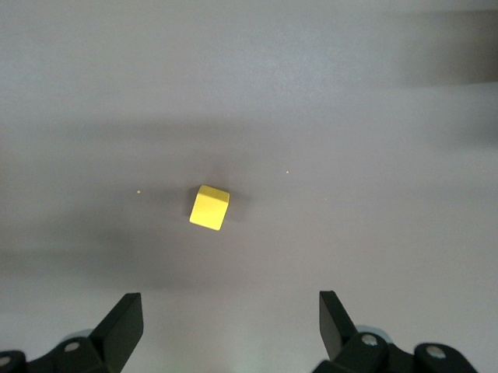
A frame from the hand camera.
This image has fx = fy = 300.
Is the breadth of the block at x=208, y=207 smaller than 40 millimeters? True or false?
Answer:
False
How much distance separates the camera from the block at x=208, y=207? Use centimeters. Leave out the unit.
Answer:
45.5
